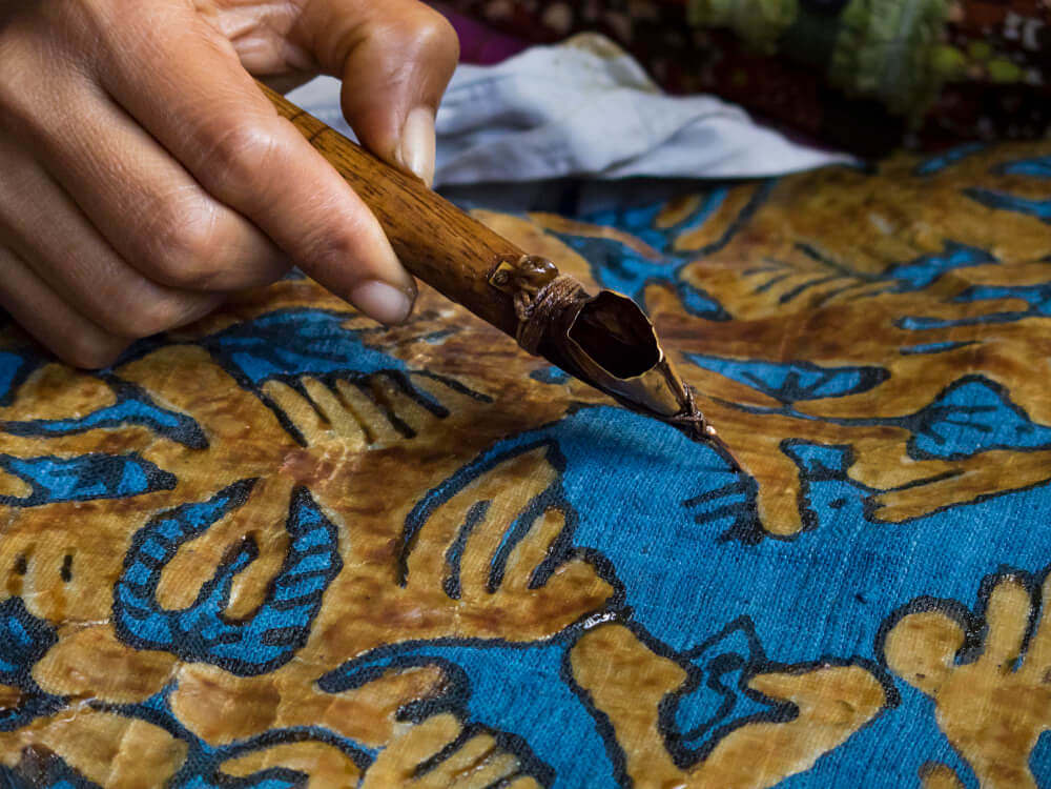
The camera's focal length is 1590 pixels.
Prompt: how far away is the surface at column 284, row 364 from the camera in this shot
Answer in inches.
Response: ~12.6 in

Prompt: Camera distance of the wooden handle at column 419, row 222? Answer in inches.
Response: ~11.4 in

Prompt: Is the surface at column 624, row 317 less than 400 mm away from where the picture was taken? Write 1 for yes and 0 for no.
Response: 1

